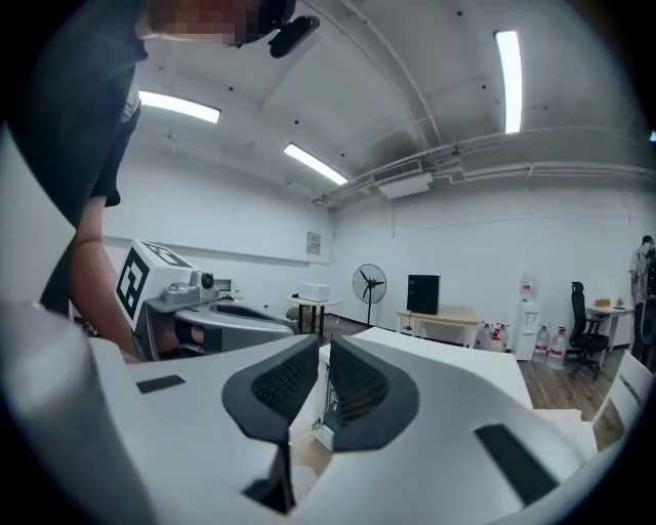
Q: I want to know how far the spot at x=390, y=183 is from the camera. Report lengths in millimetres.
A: 2555 millimetres
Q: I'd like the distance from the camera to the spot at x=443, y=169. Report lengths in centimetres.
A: 196.1 centimetres
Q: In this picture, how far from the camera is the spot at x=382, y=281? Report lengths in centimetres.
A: 281.5 centimetres
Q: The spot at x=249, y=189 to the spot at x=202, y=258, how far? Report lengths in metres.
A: 1.656 metres
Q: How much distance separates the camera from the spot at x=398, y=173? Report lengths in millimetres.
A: 2295 millimetres
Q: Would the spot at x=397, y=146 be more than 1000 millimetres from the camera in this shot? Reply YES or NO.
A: YES
